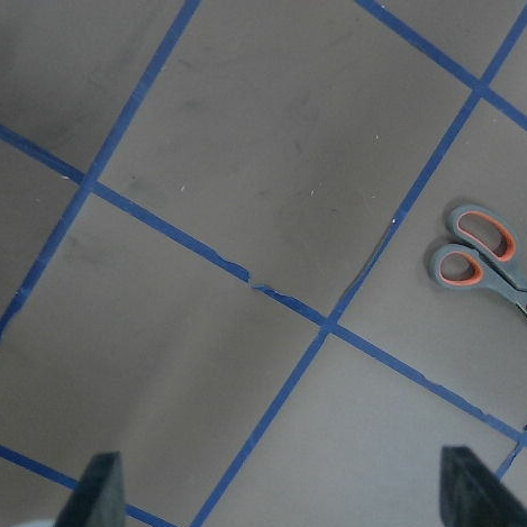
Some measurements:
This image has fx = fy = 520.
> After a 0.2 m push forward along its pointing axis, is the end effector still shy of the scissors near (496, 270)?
yes
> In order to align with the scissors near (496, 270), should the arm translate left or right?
right
